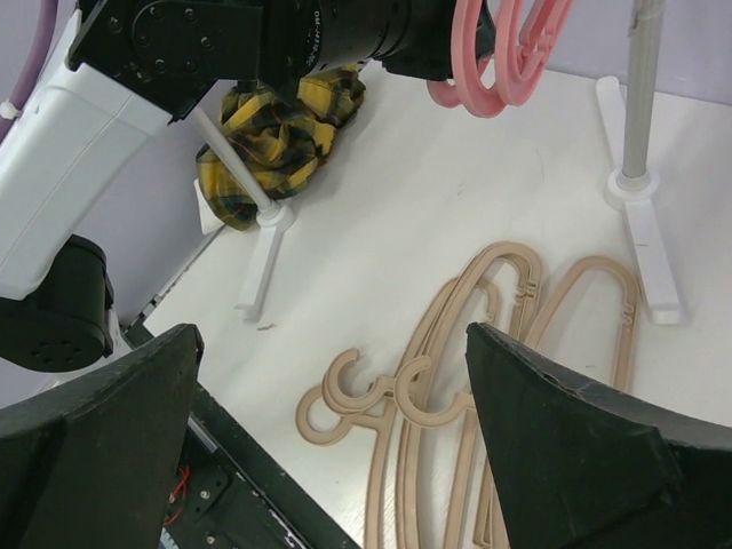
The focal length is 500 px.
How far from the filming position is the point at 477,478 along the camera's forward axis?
53.0cm

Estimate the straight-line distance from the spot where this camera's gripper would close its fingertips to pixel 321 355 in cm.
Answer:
52.8

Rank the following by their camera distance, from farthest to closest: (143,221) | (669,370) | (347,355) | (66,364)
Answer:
(143,221)
(347,355)
(669,370)
(66,364)

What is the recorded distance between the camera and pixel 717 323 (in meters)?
0.531

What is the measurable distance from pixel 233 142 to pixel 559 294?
1.646ft

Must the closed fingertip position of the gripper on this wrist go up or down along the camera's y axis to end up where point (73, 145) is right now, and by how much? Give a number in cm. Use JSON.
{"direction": "up", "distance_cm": 8.5}

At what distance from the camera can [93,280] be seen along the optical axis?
0.367 metres

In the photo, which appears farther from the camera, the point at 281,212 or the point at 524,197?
the point at 281,212

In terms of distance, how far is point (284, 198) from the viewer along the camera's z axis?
782 millimetres

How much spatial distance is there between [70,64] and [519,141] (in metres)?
0.630

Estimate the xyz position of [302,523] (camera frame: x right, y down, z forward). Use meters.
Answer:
(-0.074, 0.290, 0.569)

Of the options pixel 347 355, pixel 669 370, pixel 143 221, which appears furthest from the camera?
pixel 143 221

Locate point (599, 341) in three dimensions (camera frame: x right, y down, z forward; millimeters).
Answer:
(257, 74, 559)

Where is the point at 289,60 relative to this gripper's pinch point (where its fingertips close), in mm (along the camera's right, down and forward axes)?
(-28, -126, 100)

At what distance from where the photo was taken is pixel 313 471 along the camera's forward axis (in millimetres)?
593

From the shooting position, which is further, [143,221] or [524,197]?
[143,221]

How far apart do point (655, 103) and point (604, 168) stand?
0.122 meters

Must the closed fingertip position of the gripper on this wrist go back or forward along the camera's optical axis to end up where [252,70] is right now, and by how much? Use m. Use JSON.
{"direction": "forward", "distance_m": 0.090}

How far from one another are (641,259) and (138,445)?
59.1cm

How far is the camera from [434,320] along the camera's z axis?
63.4cm

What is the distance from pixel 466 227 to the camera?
0.689 meters

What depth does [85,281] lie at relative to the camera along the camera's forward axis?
36.1 centimetres

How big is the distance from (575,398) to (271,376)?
619 millimetres

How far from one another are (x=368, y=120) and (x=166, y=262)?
444mm

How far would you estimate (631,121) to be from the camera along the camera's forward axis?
1.746 ft

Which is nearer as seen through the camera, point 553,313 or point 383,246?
point 553,313

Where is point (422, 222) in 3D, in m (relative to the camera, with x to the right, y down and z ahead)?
(0.080, -0.075, 0.716)
